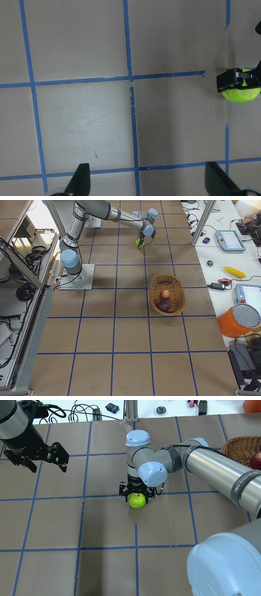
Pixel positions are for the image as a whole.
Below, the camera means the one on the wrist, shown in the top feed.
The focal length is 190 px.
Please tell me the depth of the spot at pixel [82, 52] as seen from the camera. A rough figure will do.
45 centimetres

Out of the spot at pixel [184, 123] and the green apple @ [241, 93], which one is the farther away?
The spot at pixel [184, 123]

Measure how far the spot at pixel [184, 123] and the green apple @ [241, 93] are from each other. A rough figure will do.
15 centimetres

